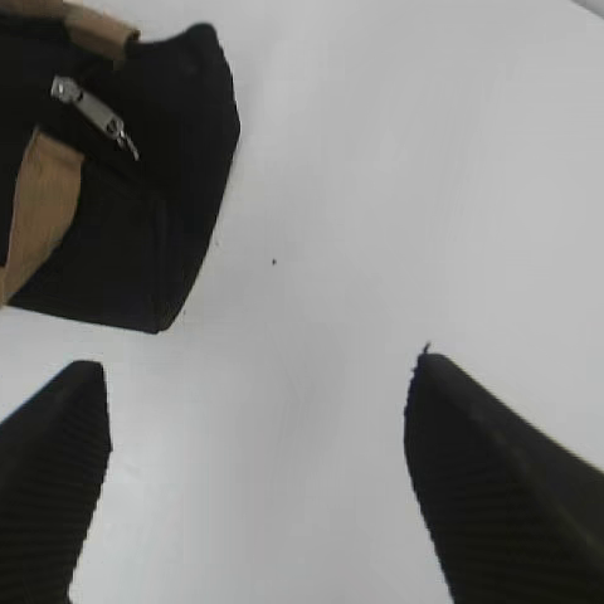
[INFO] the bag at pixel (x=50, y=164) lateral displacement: 83 mm left.
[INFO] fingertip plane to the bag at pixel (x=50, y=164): 152 mm.
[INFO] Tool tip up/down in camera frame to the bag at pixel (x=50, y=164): Up.
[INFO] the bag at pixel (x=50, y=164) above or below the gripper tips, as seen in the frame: Above.
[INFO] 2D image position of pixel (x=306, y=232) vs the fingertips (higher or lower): Higher.
